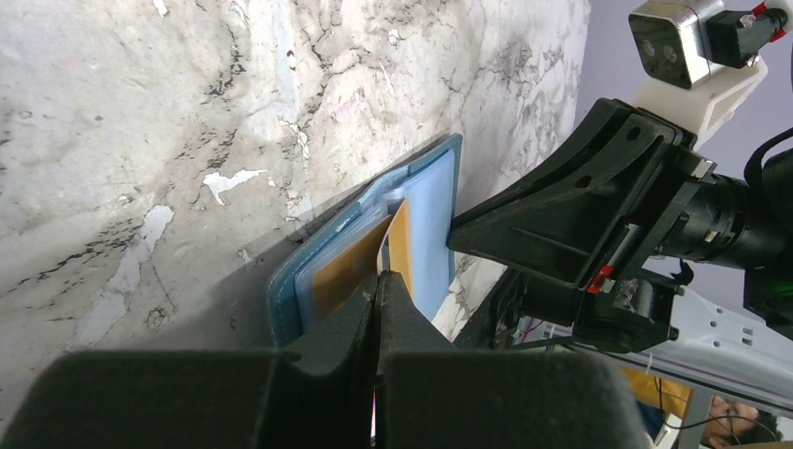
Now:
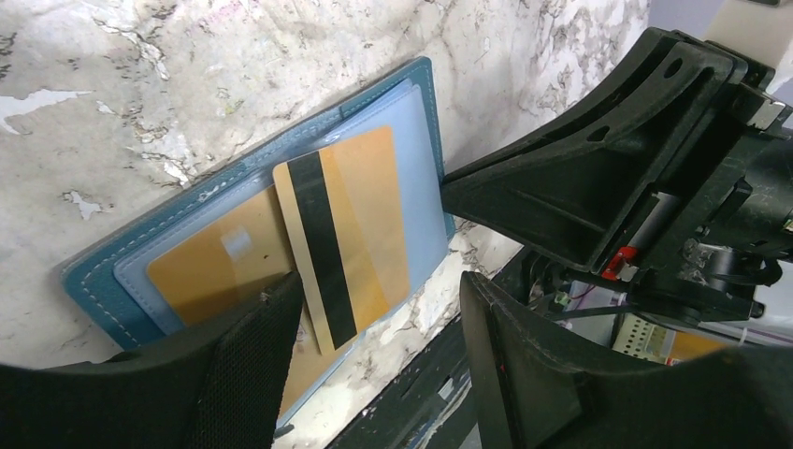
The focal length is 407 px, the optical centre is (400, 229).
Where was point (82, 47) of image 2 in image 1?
[268, 136]
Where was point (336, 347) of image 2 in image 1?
hidden
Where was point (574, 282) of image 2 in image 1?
[523, 319]
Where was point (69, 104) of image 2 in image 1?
[254, 180]
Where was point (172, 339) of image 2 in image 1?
on the gripper
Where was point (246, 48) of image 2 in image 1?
[353, 132]
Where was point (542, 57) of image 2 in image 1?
[515, 130]
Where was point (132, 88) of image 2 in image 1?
[288, 166]
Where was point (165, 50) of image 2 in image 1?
[310, 137]
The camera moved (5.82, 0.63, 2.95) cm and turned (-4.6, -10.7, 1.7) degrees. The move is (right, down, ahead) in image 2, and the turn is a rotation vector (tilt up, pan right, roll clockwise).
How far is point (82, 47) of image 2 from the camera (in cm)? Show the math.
Same point in image 1: (268, 136)
Lens distortion: small
With the camera's turn undone = (268, 136) rotated by (4.6, 10.7, -1.7) degrees = (343, 108)
Disparity in x = 343 − 82 = 261 px
Pixels from centre = 343 − 400 = -57 px
Depth = (focal length × move right − pixels from centre × move ahead) / disparity = (407 × 5.82 − (-57) × 2.95) / 261 = (2368.74 − (-168.15)) / 261 = 2536.89 / 261 = 9.7 cm
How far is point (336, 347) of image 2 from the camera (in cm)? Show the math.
Same point in image 1: hidden, so can't triangulate
Depth ≈ 17.4 cm
